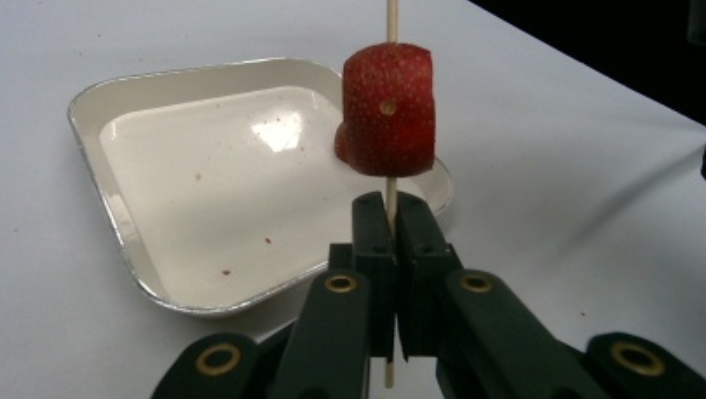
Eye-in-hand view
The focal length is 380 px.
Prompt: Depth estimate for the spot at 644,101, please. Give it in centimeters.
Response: Around 37.4 cm

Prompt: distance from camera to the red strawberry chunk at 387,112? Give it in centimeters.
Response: Around 7.7 cm

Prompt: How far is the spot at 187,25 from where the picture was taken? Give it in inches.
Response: Around 11.6 in

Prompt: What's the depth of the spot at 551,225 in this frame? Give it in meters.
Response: Around 0.213 m

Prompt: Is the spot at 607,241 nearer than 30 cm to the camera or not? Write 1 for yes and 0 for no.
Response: 1

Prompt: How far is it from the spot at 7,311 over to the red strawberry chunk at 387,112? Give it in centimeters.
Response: Around 14.2 cm

